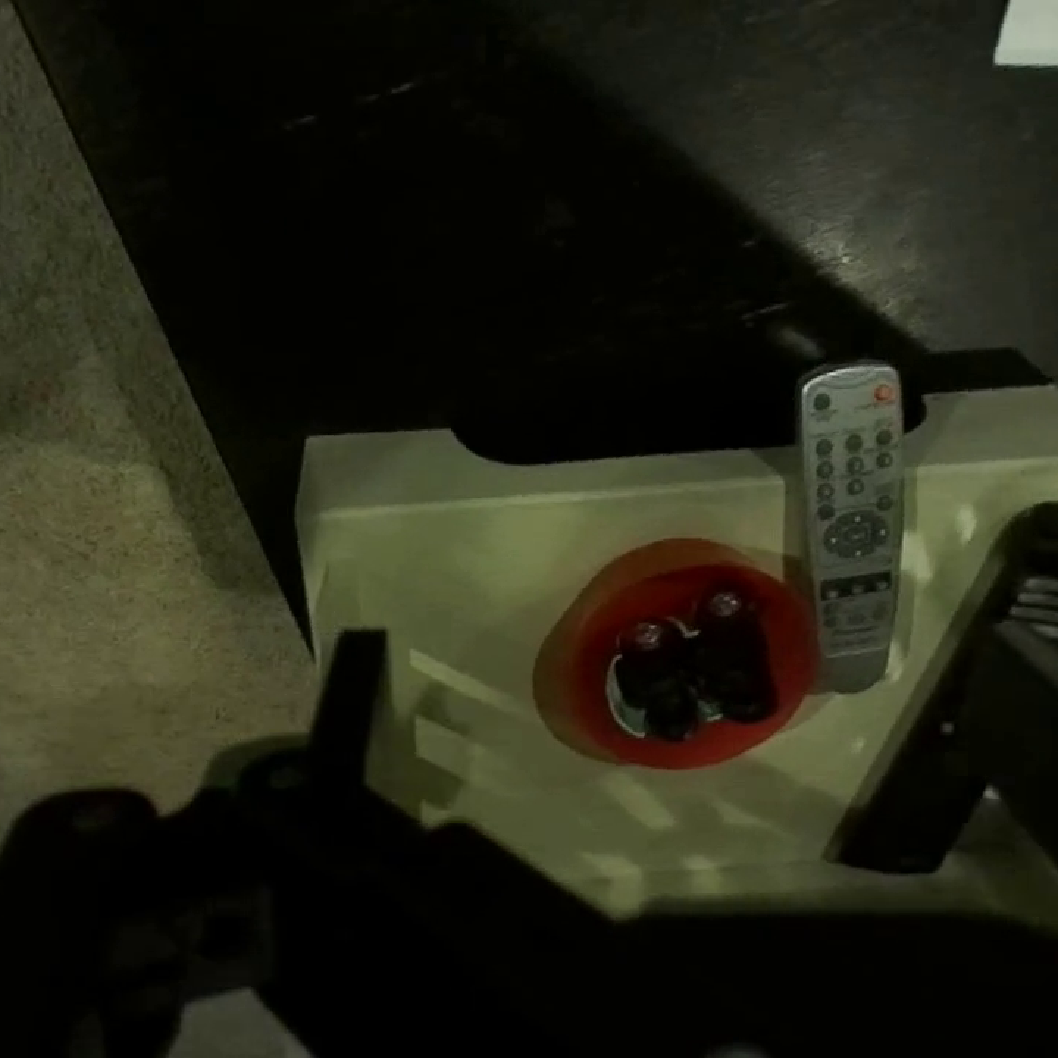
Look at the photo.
Find the true width of the red bowl.
[A] 11.9 centimeters
[B] 93.9 centimeters
[C] 23.7 centimeters
[D] 47.1 centimeters
Answer:
A
How far away does the red bowl sit from the point where this was shot?
[A] 73.2 centimeters
[B] 51.3 centimeters
Answer:
B
